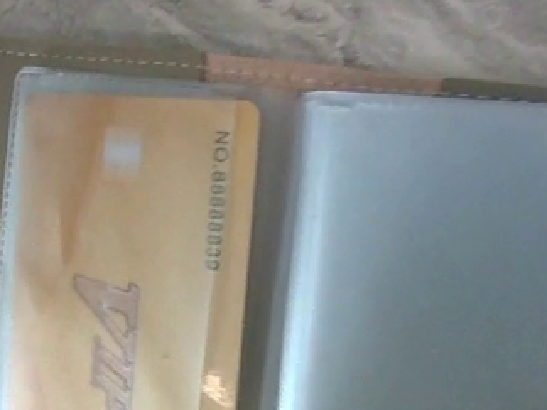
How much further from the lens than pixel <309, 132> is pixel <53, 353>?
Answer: 20 millimeters.
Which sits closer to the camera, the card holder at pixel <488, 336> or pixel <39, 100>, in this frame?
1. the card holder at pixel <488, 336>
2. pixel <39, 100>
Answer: 1
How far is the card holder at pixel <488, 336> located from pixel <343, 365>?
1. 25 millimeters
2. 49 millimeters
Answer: 1
